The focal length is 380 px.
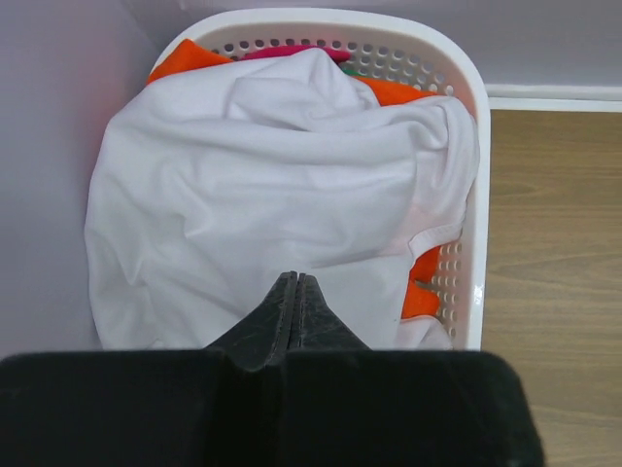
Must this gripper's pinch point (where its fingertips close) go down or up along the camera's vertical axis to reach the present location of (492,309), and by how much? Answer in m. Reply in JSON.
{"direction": "down", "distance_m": 0.044}

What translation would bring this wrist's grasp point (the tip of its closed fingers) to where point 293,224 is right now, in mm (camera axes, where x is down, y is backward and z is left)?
(-24, -51, 5)

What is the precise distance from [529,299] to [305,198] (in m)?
0.236

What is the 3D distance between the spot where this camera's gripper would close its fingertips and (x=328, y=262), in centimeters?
5.6

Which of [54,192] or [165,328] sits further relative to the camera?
[165,328]

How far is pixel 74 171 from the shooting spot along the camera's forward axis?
0.683 feet

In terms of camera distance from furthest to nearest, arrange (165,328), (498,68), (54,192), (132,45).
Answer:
(498,68) > (132,45) > (165,328) > (54,192)

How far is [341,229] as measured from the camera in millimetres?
201

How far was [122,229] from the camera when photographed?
22.0cm

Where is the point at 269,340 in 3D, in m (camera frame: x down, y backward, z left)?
(0.022, -0.082, 0.009)

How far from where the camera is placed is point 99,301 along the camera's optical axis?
9.02 inches

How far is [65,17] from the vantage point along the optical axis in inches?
7.66

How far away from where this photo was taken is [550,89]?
0.336m

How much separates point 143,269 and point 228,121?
103 mm

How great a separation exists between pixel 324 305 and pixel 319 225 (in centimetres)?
9.7

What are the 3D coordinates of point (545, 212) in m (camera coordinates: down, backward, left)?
(-0.023, -0.329, -0.203)

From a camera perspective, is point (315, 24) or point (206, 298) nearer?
point (206, 298)

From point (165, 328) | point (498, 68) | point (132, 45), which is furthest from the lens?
point (498, 68)

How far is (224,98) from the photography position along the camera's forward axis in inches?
7.90

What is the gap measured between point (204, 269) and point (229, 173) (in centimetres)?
5.6

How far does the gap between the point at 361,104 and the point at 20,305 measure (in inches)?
7.90

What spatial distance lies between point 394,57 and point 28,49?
0.218 metres

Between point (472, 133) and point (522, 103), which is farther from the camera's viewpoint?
point (522, 103)

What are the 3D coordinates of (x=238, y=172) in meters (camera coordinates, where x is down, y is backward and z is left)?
(-0.035, -0.204, 0.040)

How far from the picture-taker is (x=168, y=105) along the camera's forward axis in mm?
200

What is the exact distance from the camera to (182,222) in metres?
0.214

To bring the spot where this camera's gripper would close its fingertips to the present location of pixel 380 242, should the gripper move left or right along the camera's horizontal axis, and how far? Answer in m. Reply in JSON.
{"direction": "right", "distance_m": 0.044}
